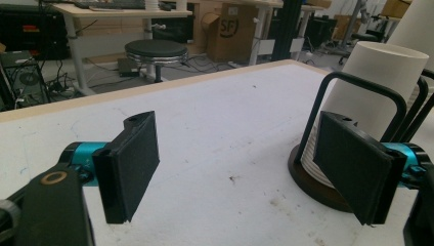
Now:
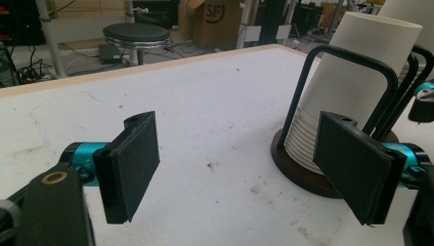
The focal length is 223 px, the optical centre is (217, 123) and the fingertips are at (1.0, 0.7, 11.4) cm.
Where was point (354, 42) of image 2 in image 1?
[365, 70]
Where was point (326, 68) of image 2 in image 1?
[339, 92]
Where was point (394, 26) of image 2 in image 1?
[402, 57]
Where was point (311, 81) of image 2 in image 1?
[327, 101]
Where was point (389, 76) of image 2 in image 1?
[398, 101]
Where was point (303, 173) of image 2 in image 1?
[319, 188]
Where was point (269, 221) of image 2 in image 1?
[288, 232]
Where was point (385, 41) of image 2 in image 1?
[394, 70]
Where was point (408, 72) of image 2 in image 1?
[419, 94]
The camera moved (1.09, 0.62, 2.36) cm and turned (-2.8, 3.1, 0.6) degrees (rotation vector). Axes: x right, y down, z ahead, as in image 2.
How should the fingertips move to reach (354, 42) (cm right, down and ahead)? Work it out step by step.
Same point in image 1: (365, 70)
Lens distortion: small
Corrected for the turn = (365, 70) rotated by (2.8, -3.1, -0.6) degrees = (349, 59)
Parallax in y = 59 - 42 = 17 px
Pixels from centre = 59 - 123 = -64 px
Depth = (focal length * move down - pixels from centre * move ahead) / parallax = (223 * 0.62 - (-64) * 2.36) / 17 = (138.26 - (-151.04)) / 17 = 289.3 / 17 = 17.0 cm
Right of the camera ~ 10.6 cm
Down from the camera ~ -6.2 cm
From the fingertips = (right, down, depth) - fingertips = (10.6, -6.2, 17.0) - (1.0, 0.7, 11.4) = (9.6, -6.9, 5.6) cm
Would closing now pinch that exact spot? no
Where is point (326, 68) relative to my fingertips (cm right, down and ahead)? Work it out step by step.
Same point in image 1: (339, 92)
Lens distortion: small
Corrected for the turn = (339, 92) rotated by (2.8, -3.1, -0.6) degrees = (324, 81)
Parallax in y = 81 - 68 = 13 px
Pixels from centre = 81 - 123 = -42 px
Depth = (focal length * move down - pixels from centre * move ahead) / parallax = (223 * 0.62 - (-42) * 2.36) / 13 = (138.26 - (-99.12)) / 13 = 237.38 / 13 = 18.3 cm
Right of the camera = (x - centre x) * depth / focal length = (326 - 217) * 18.3 / 223 = 8.9 cm
Down from the camera = (y - centre y) * depth / focal length = (68 - 123) * 18.3 / 223 = -4.5 cm
From the fingertips = (right, down, depth) - fingertips = (8.9, -4.5, 18.3) - (1.0, 0.7, 11.4) = (7.9, -5.2, 6.9) cm
Would closing now pinch that exact spot? no
